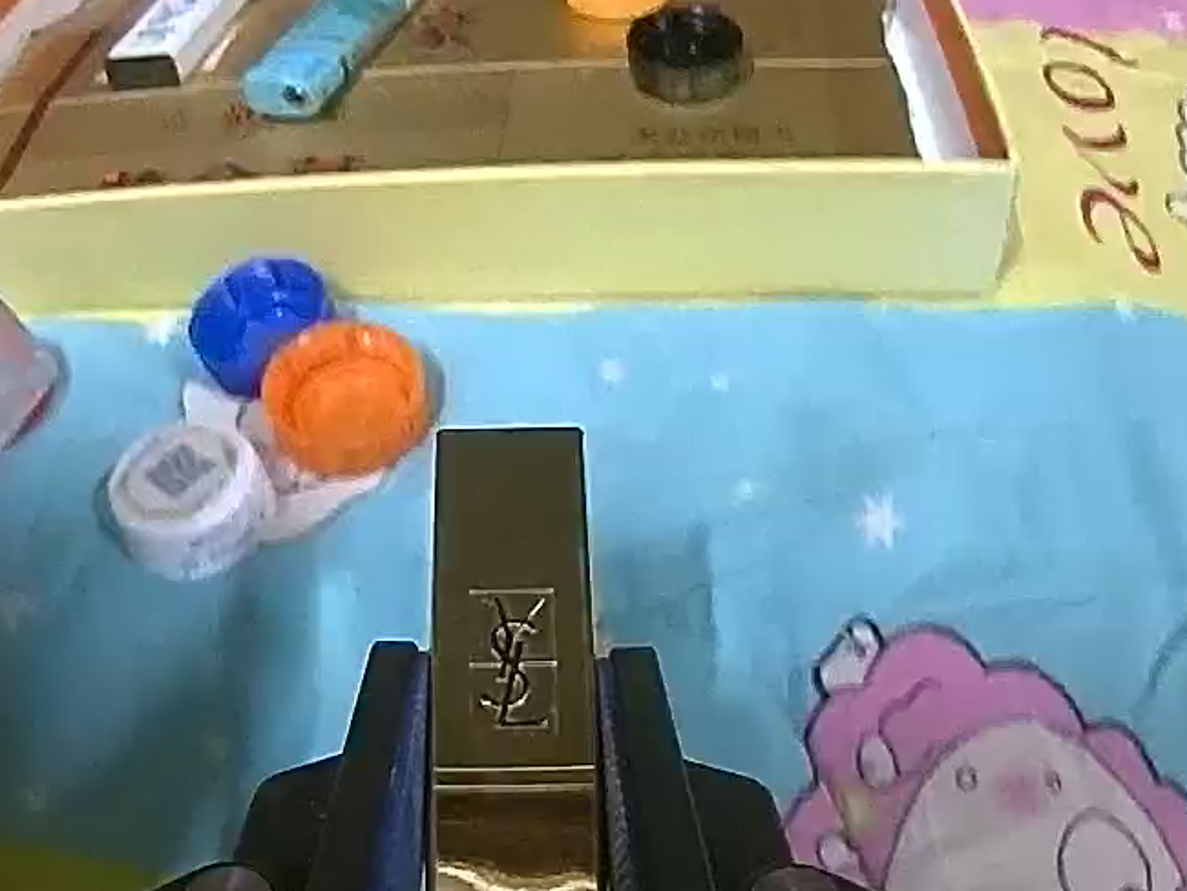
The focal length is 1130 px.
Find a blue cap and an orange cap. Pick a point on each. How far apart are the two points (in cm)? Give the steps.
Blue cap: pixel (263, 300), depth: about 22.7 cm
Orange cap: pixel (344, 391), depth: about 21.2 cm
Difference in the image plane: about 2.7 cm
Depth difference = 22.7 - 21.2 = 1.5 cm
Total distance = sqrt(difference in the image plane^2 + depth difference^2) = sqrt(2.7^2 + 1.5^2) = 3.1 cm
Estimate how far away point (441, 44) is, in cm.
30.9
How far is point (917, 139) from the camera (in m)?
0.262
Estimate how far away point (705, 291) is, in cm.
22.8
